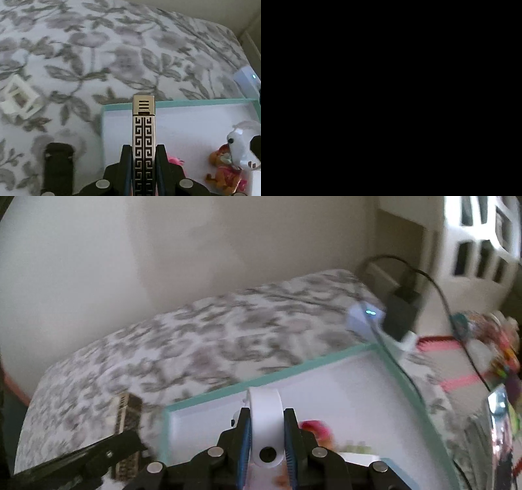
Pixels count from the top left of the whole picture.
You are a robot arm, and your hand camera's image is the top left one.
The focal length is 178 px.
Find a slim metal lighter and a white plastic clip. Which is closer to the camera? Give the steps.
Slim metal lighter: at (144, 137), depth ≈ 11.6 cm
White plastic clip: at (18, 100), depth ≈ 17.9 cm
Compare the depths: 11.6 < 17.9
Closer to the camera: slim metal lighter
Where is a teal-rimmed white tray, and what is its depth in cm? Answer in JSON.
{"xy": [171, 104], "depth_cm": 23.4}
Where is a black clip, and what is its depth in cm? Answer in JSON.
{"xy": [58, 160], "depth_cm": 16.1}
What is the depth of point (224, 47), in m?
0.394
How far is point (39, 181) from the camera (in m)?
0.164
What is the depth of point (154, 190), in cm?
10.4
